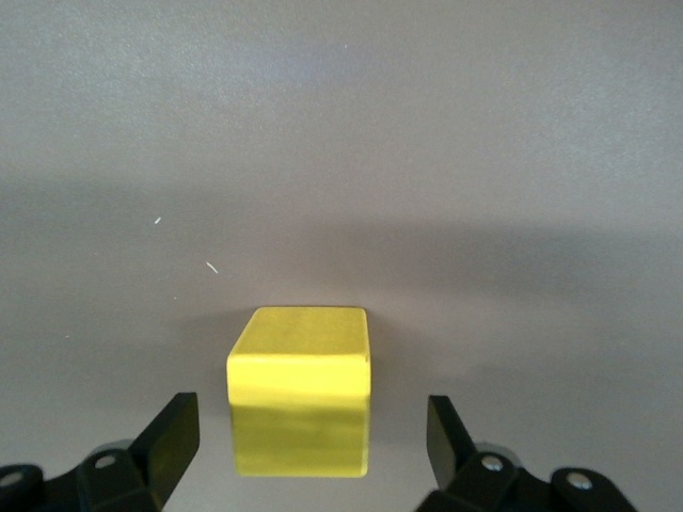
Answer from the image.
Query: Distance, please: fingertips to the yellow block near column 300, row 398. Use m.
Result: 0.025 meters
